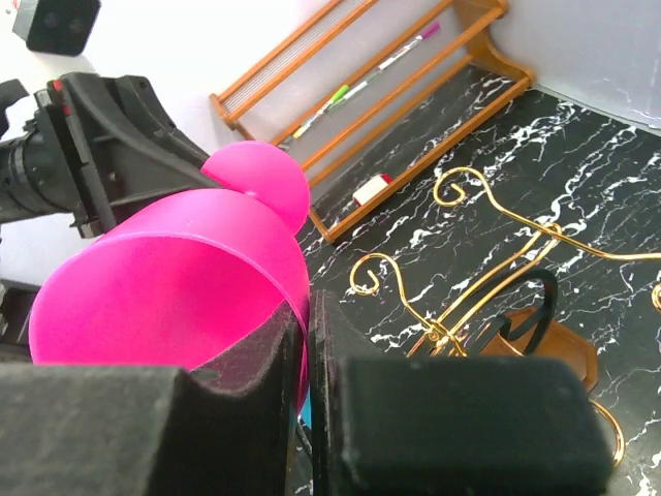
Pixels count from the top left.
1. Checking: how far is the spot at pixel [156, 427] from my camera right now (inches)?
About 1.2 inches.
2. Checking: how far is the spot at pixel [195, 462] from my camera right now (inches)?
About 1.6 inches.
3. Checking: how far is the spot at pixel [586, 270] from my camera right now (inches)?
About 21.7 inches.
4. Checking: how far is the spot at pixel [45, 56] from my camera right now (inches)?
About 9.7 inches.
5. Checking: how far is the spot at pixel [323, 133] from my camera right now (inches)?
About 31.2 inches.
